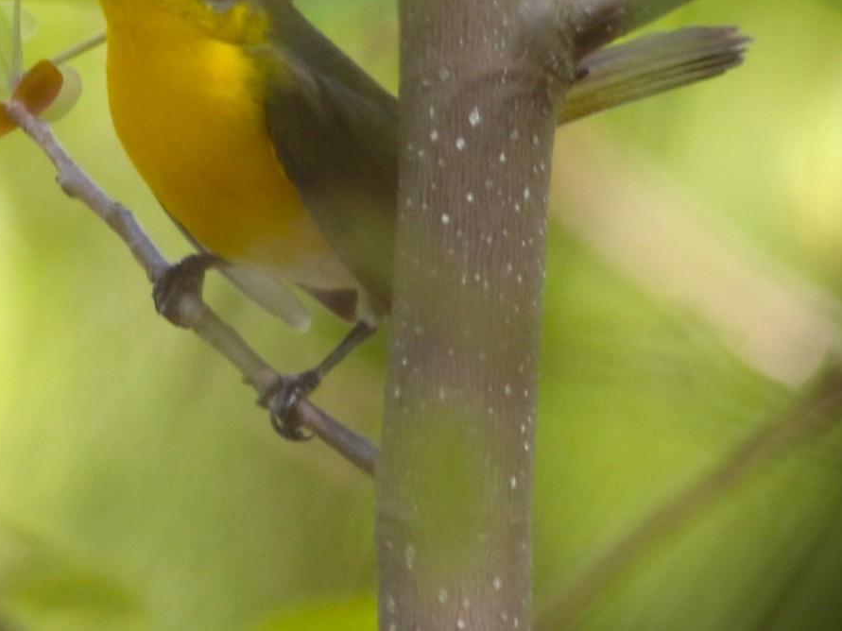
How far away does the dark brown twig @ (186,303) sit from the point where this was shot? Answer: approx. 0.415 m
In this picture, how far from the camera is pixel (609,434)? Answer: approx. 0.587 m
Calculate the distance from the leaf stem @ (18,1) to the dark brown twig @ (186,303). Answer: approx. 0.084 m
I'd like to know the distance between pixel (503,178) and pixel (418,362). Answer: approx. 0.035 m
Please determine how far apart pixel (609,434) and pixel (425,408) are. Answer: approx. 0.264 m
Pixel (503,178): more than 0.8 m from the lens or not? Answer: no
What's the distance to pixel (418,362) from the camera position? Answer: approx. 0.338 m
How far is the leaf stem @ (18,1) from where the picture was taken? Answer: approx. 0.363 m
